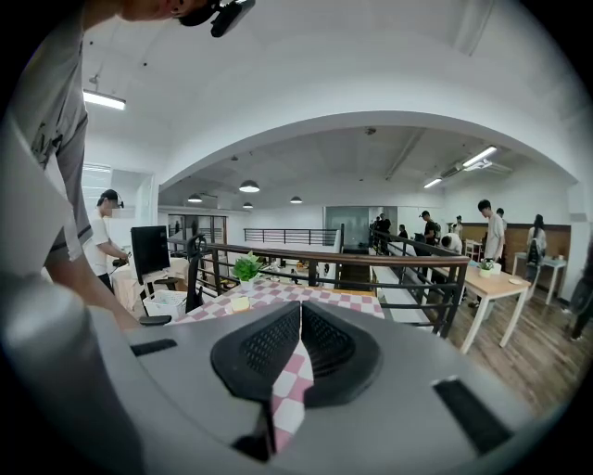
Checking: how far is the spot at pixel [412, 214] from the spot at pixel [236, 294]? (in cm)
My estimate is 668.2cm.
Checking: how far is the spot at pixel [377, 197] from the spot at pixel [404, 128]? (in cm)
My estimate is 331.1cm.
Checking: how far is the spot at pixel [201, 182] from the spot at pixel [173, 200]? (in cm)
My estimate is 141.3cm.
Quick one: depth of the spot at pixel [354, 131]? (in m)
About 2.894m.
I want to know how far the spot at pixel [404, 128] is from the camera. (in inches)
The depth is 94.7in.
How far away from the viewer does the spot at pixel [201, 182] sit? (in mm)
I'd say 5094mm.
